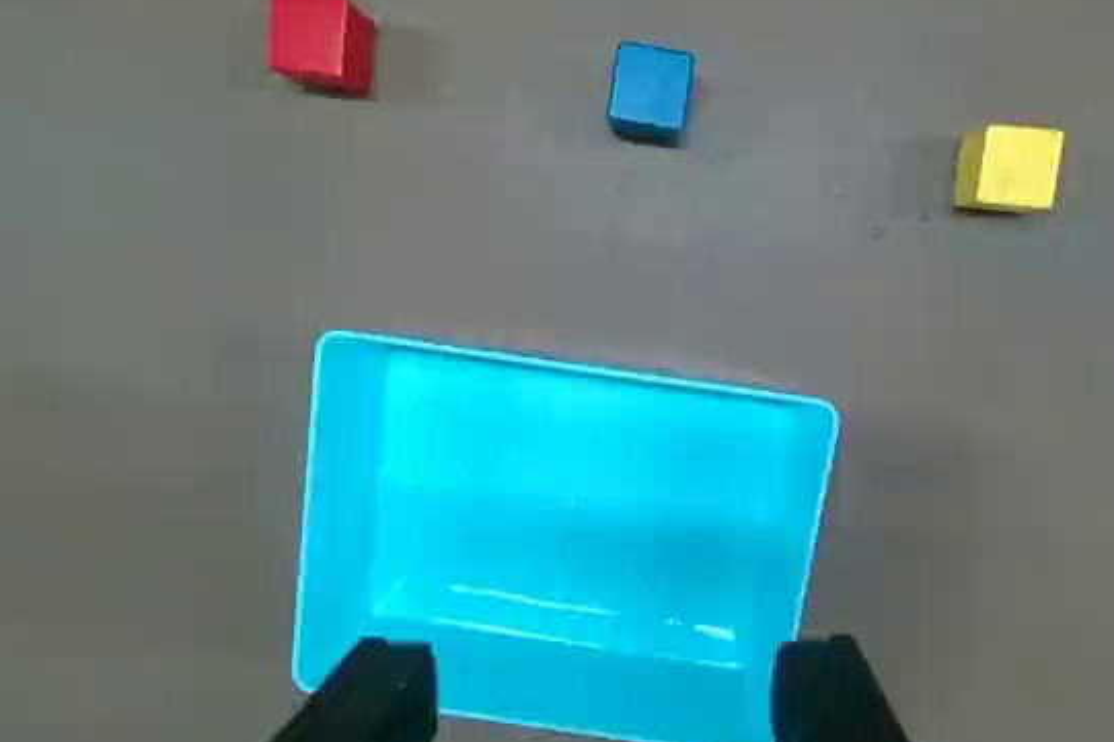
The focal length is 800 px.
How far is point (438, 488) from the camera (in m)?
0.593
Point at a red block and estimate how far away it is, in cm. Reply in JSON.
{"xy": [321, 40], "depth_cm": 50.1}
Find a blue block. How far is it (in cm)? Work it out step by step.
Location: (648, 89)
Edges: (611, 88), (690, 101)
Apparent size = sqrt((690 - 611)^2 + (101 - 88)^2) = 80 px
True size ≈ 5.0 cm
Distance = focal length * true size / apparent size = 800 * 5.0 / 80 = 50.0 cm
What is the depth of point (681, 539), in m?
0.595
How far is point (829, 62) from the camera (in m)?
0.538
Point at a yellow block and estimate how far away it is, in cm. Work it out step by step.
Location: (1010, 169)
Edges: (956, 164), (1059, 173)
Apparent size = sqrt((1059 - 956)^2 + (173 - 164)^2) = 103 px
True size ≈ 6.4 cm
Distance = focal length * true size / apparent size = 800 * 6.4 / 103 = 49.7 cm
